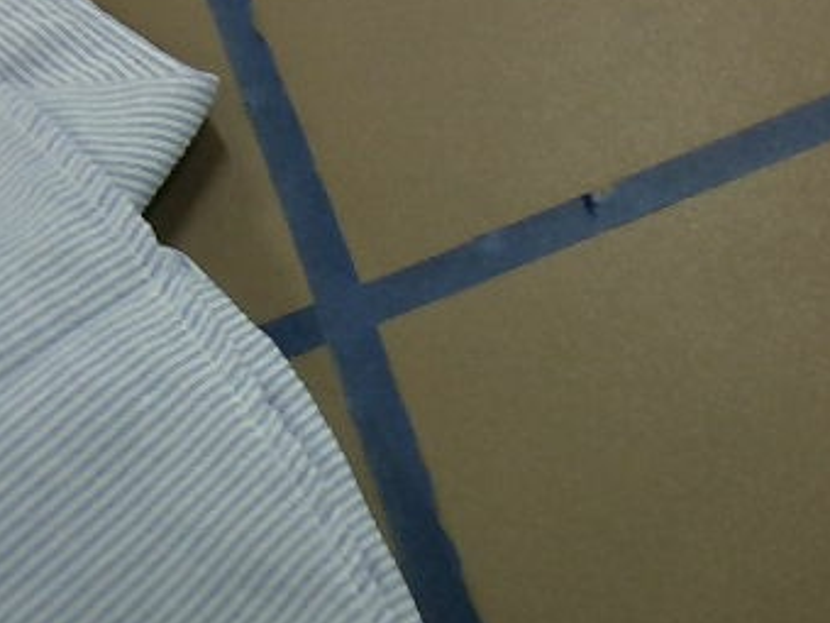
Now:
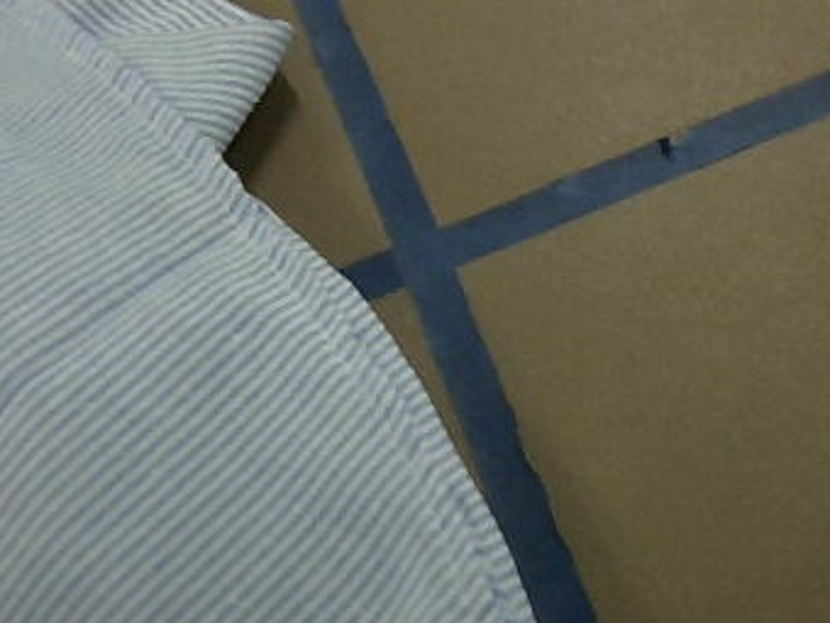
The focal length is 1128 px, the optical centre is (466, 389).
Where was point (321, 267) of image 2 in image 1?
[235, 327]
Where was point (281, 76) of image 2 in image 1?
[210, 128]
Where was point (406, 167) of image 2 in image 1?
[332, 220]
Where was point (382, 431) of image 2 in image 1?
[293, 496]
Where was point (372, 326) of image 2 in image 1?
[286, 388]
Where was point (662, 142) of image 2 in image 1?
[586, 199]
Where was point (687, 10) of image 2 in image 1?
[615, 63]
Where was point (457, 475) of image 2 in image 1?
[371, 540]
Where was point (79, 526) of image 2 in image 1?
out of view
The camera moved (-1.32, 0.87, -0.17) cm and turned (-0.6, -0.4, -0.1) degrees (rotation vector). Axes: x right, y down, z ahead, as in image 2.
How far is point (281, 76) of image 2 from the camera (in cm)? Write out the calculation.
Same point in image 1: (210, 128)
Lens distortion: small
Without the rotation = (210, 128) rotated by (0.6, 0.4, 0.1) degrees = (218, 116)
Shift in x = 218 - 281 = -63 px
Pixels from centre = 218 - 466 = -248 px
Depth = (focal length × move right - pixels from centre × move ahead) / shift = (1128 × (-1.32) - (-248) × (-0.17)) / (-63) = (-1488.96 - 42.16) / (-63) = -1531.12 / (-63) = 24.3 cm
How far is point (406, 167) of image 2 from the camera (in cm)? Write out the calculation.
Same point in image 1: (332, 220)
Lens distortion: small
Without the rotation = (332, 220) rotated by (0.6, 0.4, 0.1) degrees = (340, 208)
Shift in x = 340 - 406 = -66 px
Pixels from centre = 340 - 466 = -126 px
Depth = (focal length × move right - pixels from centre × move ahead) / shift = (1128 × (-1.32) - (-126) × (-0.17)) / (-66) = (-1488.96 - 21.42) / (-66) = -1510.38 / (-66) = 22.9 cm
